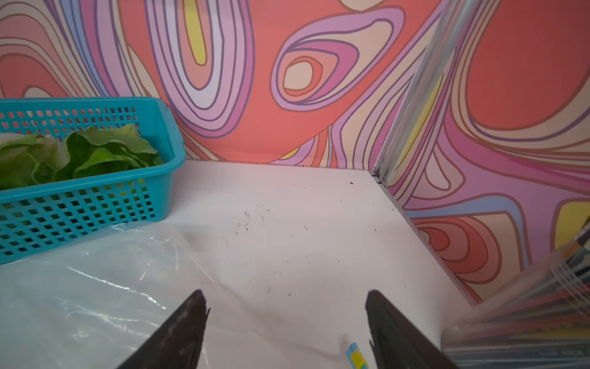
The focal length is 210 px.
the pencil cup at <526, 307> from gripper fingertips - 21 cm
